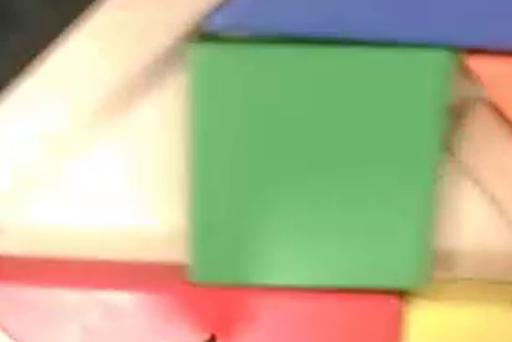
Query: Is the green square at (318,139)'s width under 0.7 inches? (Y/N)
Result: N.
